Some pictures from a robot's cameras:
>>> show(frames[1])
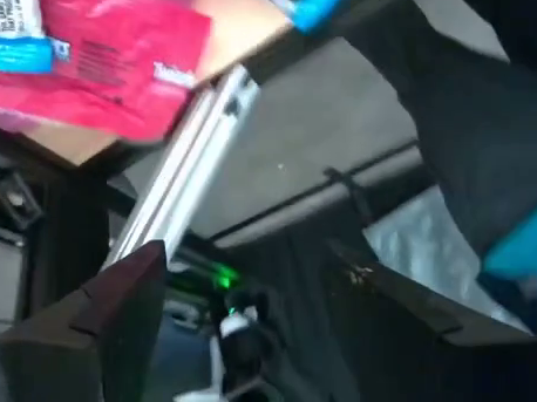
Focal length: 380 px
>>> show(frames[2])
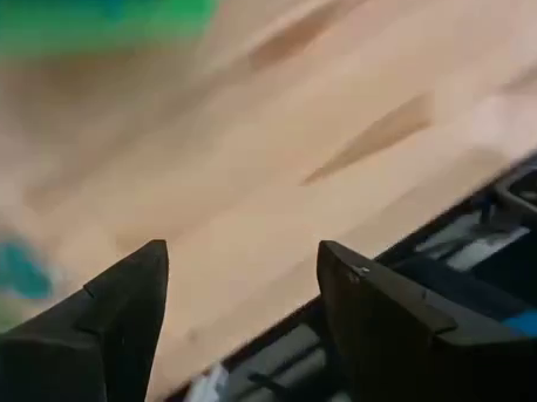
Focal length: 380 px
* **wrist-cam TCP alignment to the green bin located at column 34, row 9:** 0.07 m to the left, then 0.07 m up
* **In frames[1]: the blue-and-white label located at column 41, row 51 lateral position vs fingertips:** 0.07 m to the left
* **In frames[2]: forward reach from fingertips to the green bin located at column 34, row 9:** 0.05 m
